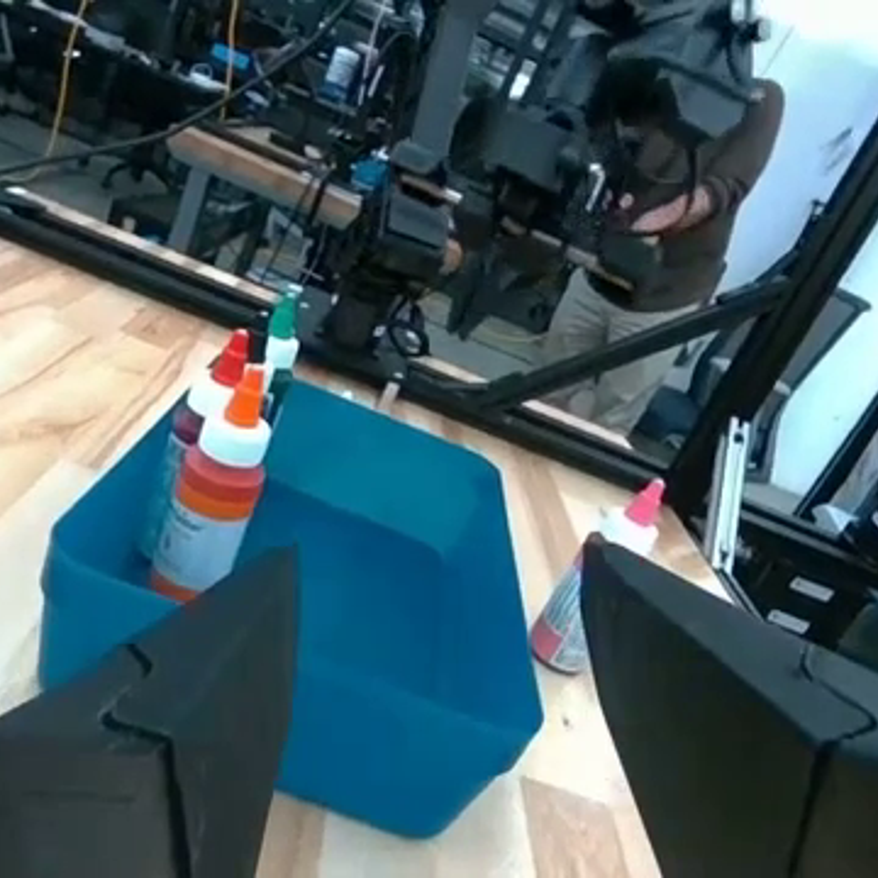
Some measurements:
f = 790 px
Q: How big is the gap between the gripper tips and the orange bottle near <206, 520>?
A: About 23.5 cm.
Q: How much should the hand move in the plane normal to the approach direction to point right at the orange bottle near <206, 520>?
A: 8.2 cm left; 8.7 cm down.
